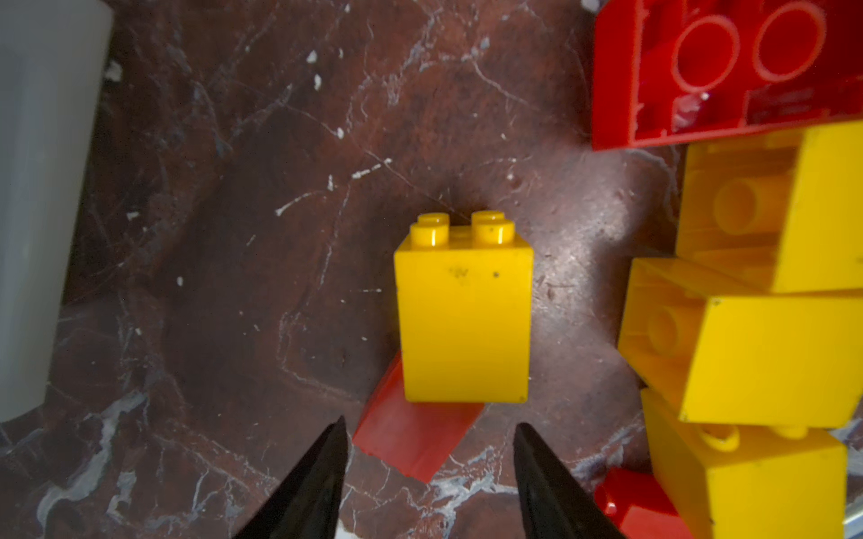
[request] With y pointing up, when moving the mouse from the red brick at pixel <411, 444> to the yellow brick at pixel <462, 318>, is the vertical offset negative or positive?
[reply] Positive.
[request] If rows were numbered upward starting from the bottom edge, which of the red brick at pixel <411, 444> or the yellow brick at pixel <462, 318> would be in a higher-numbered row?
[reply] The yellow brick.
